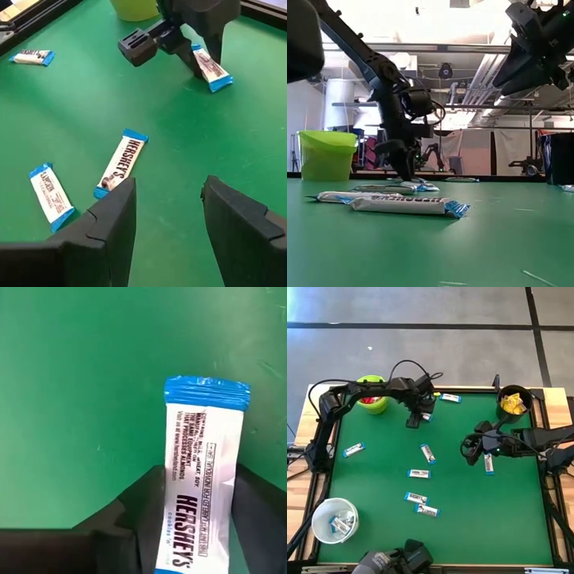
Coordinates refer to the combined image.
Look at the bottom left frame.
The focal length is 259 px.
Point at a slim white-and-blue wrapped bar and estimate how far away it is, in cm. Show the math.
Location: (199, 495)
Endpoints: (165, 474), (234, 478)
Size in pixels = sqrt((234 - 165)**2 + (478 - 474)**2) = 69 px
Real size ~ 2.6 cm
Distance from the camera = focal length * real size / size in pixels = 259 * 2.6 / 69 = 9.8 cm
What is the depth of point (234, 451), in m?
0.09
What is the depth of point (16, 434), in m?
0.11
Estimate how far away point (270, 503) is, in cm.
7.1
